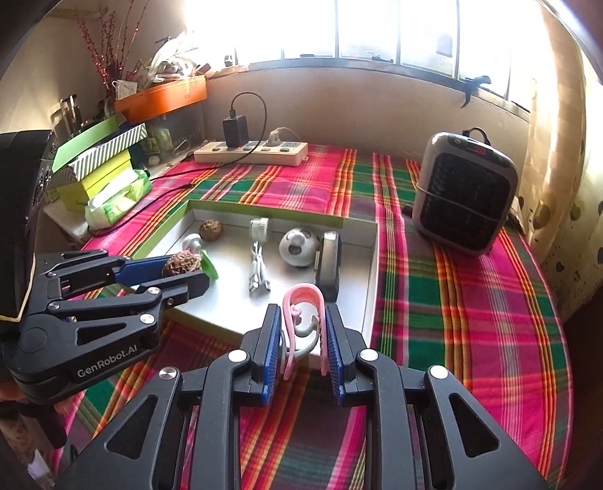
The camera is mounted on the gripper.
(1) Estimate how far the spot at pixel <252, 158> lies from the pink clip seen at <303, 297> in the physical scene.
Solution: 15.3 inches.
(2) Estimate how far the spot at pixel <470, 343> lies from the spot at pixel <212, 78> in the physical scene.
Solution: 30.8 inches.
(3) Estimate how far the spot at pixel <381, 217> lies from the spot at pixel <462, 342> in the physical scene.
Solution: 7.4 inches.
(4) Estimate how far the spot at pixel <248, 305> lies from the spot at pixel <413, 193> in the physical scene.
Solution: 12.3 inches.
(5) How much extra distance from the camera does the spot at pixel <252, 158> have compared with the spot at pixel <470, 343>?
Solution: 10.7 inches.
